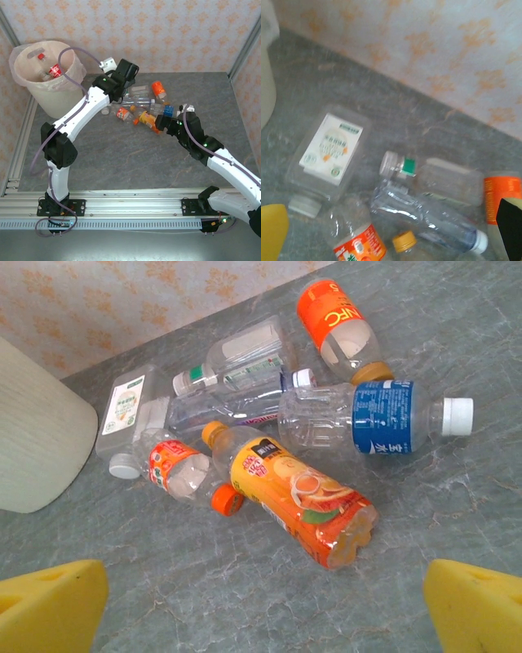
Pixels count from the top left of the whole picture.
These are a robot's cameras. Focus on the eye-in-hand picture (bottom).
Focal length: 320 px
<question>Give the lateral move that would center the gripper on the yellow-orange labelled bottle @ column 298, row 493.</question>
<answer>2.7 cm right</answer>
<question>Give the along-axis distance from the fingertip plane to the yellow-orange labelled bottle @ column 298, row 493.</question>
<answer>Roughly 14.7 cm</answer>
